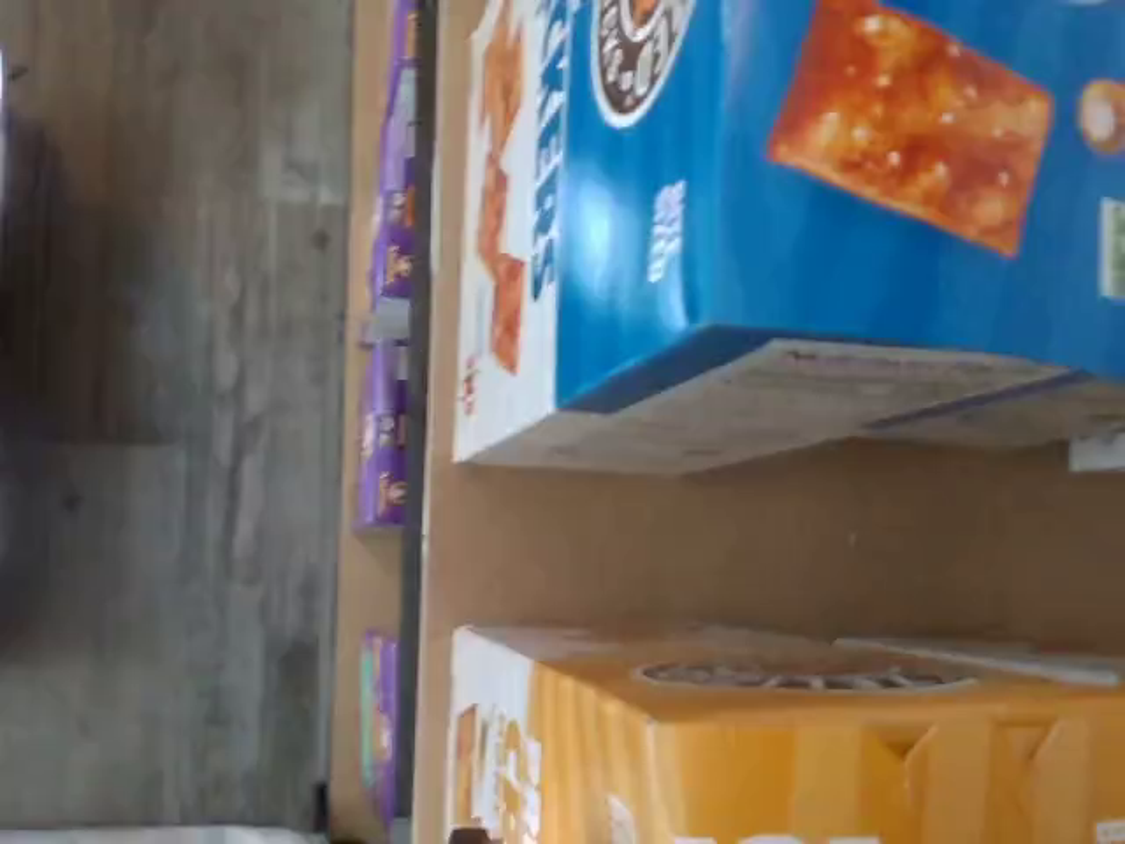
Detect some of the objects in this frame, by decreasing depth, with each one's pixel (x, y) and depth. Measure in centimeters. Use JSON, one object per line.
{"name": "purple box", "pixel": [378, 669], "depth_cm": 81.1}
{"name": "purple box", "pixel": [394, 245], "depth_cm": 79.0}
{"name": "purple box", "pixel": [382, 473], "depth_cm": 76.8}
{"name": "blue cracker box", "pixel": [700, 234], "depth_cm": 13.4}

